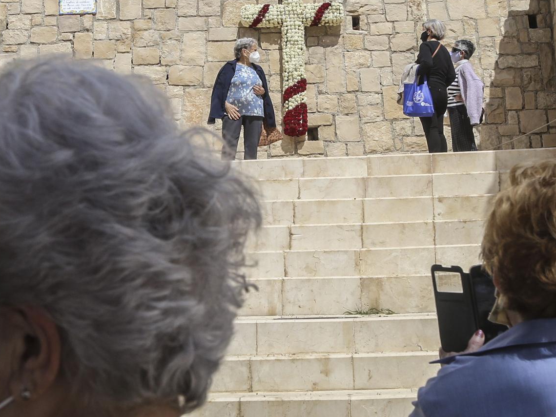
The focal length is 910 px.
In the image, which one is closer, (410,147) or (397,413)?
(397,413)

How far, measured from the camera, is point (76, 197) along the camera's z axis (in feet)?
2.99

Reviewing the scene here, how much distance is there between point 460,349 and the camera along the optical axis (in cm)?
174

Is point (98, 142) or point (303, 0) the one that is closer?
point (98, 142)

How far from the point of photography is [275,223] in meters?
6.28

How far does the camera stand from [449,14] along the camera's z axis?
12300mm

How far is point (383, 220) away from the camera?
20.7ft

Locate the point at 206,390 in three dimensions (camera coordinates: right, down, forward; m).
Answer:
(-0.08, 0.20, 1.01)

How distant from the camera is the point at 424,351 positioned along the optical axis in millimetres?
4605

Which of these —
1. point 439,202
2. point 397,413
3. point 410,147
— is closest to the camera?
point 397,413

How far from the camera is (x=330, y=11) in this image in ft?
39.6

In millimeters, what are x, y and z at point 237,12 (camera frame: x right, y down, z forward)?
(-540, -2643, 12208)

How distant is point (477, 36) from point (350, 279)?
788 cm

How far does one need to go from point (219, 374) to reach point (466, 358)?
2.93 metres

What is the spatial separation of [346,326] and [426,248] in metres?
1.09

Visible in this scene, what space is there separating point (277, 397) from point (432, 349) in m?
0.89

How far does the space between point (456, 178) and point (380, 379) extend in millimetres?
2555

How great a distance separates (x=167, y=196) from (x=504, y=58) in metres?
12.0

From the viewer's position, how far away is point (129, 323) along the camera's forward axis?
923 millimetres

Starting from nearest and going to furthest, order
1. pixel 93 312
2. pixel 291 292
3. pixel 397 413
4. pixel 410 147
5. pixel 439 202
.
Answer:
pixel 93 312 → pixel 397 413 → pixel 291 292 → pixel 439 202 → pixel 410 147

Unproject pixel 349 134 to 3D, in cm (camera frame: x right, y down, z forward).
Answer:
(96, -99, 1208)

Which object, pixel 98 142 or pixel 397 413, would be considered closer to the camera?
pixel 98 142

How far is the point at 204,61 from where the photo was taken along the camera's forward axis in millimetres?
12131
